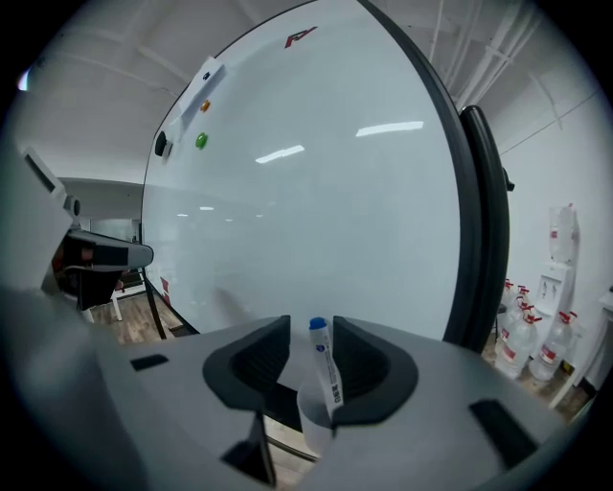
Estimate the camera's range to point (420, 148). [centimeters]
8.2 centimeters
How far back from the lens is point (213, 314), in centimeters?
21.0 centimeters
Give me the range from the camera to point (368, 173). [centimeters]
10.1 centimeters
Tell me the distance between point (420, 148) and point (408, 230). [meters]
0.066 meters
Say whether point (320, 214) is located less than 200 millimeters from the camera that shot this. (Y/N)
Y
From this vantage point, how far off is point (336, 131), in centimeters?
10.7 centimeters
